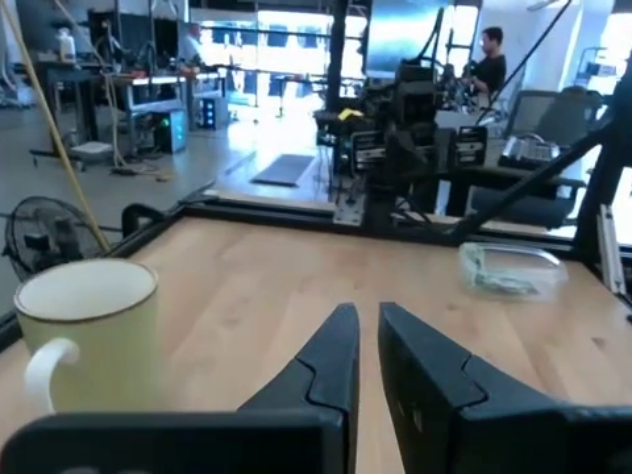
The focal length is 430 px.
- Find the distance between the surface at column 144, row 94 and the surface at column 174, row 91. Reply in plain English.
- The estimated distance from the surface at column 174, row 91 to the surface at column 144, row 94 is 36 cm.
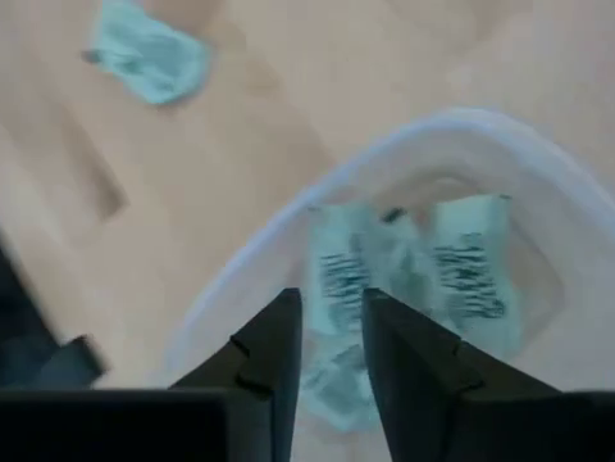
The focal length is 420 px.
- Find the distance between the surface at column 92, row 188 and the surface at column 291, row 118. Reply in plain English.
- The estimated distance from the surface at column 291, row 118 to the surface at column 92, row 188 is 11 cm.
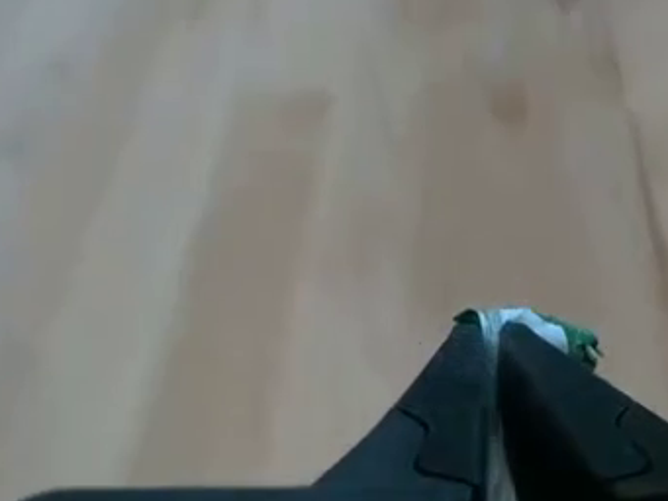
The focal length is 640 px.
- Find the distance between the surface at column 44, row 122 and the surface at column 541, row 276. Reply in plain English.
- The estimated distance from the surface at column 541, row 276 to the surface at column 44, row 122 is 26 cm.
